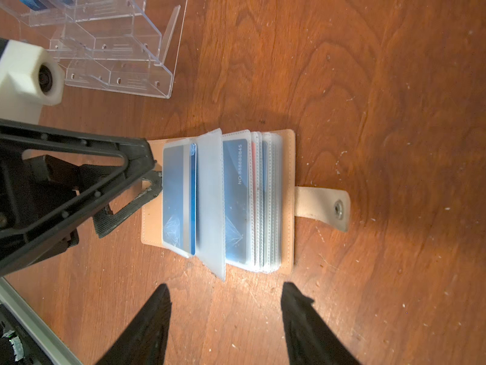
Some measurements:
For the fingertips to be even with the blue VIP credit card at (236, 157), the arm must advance 76 mm.
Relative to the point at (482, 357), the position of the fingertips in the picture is higher.
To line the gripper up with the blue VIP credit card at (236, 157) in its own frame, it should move 5 mm to the right and 35 mm up.
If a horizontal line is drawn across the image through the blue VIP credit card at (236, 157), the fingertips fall below it.
